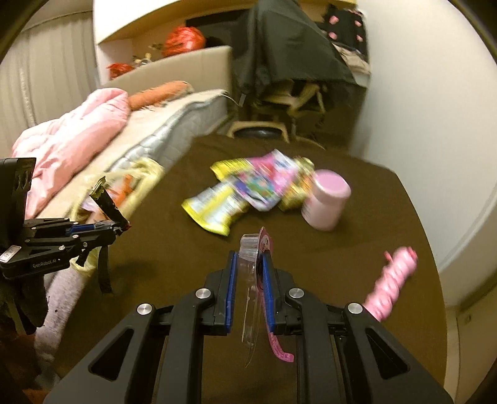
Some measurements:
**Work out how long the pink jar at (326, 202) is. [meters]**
0.085 meters

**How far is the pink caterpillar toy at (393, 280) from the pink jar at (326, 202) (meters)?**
0.137 meters

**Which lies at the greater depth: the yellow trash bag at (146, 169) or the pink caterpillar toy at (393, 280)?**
the yellow trash bag

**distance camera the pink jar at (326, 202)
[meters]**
0.234 meters

